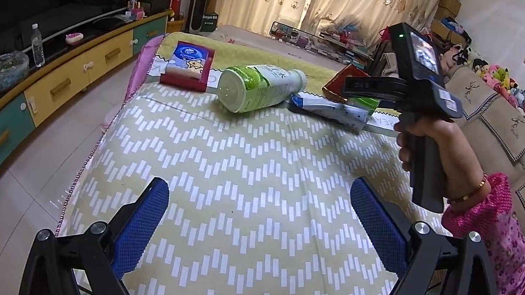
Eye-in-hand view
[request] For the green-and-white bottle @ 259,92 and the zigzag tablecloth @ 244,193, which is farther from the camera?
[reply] the green-and-white bottle
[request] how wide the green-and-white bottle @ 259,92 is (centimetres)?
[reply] approximately 6 cm
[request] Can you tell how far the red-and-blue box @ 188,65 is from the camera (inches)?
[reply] approximately 12 in
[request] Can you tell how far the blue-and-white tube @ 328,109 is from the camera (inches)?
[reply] approximately 13 in
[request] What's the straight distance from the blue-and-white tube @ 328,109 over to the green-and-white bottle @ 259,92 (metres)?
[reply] approximately 0.12 m
